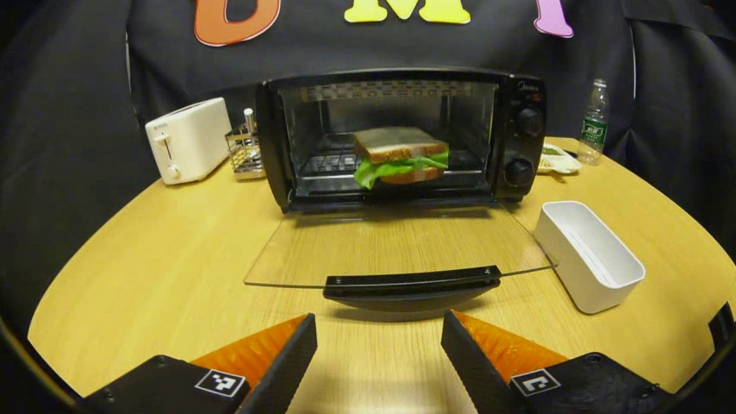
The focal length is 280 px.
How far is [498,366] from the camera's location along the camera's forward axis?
82 millimetres

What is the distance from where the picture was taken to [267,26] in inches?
19.91

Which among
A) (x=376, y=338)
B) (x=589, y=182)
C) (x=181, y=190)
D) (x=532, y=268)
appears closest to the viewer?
(x=376, y=338)

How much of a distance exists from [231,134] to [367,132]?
0.823 ft

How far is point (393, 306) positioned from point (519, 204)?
0.809 ft

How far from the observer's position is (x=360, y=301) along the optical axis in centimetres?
18.5

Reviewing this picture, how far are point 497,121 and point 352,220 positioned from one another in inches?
8.38

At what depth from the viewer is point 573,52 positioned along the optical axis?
0.510 meters

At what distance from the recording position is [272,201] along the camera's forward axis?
1.240 ft

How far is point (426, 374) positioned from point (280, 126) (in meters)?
0.291

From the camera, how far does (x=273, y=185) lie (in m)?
0.310

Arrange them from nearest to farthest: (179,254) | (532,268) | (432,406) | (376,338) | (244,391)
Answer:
(244,391), (432,406), (376,338), (532,268), (179,254)

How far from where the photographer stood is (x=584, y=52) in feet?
1.650

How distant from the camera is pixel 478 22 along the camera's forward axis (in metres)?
0.509

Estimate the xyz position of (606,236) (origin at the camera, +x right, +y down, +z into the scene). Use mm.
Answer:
(237, 35, 196)

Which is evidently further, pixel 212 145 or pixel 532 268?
pixel 212 145

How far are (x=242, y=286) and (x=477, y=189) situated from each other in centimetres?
28.8

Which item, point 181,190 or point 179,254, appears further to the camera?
point 181,190

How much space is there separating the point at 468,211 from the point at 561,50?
0.693 metres

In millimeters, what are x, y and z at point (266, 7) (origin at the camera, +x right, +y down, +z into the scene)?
(-265, -565, 478)

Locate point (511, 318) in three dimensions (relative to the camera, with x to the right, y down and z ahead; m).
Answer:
(0.115, 0.104, 0.184)

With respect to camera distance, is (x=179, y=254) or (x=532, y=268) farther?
(x=179, y=254)

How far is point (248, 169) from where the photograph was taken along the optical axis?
1.450 feet
